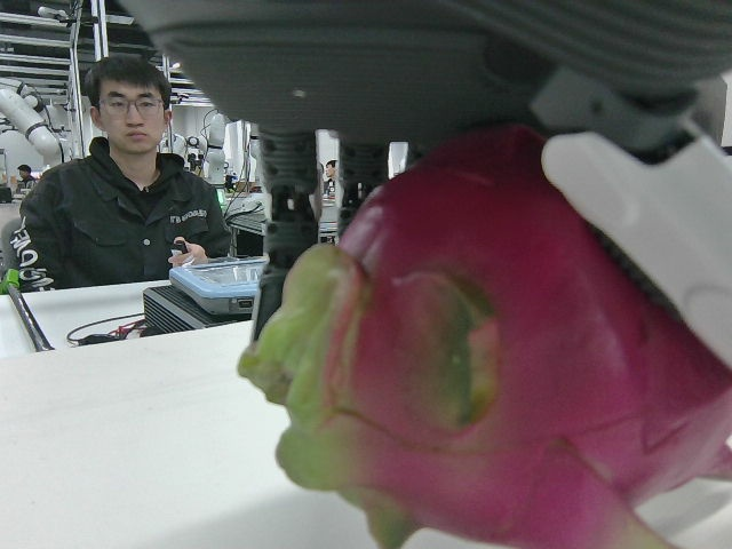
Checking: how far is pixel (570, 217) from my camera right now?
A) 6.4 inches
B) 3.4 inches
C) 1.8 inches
B)
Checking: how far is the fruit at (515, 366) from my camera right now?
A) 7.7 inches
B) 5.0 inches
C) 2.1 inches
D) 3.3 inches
D)
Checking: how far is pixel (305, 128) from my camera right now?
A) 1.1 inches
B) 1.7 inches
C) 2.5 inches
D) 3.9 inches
D)
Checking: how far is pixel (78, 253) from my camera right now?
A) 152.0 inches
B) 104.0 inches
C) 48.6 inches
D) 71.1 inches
C)
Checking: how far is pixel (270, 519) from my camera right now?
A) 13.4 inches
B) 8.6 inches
B)
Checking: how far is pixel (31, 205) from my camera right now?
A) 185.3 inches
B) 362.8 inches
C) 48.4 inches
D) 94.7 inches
C)
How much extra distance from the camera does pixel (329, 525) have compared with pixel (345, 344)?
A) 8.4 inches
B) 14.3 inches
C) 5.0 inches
C)
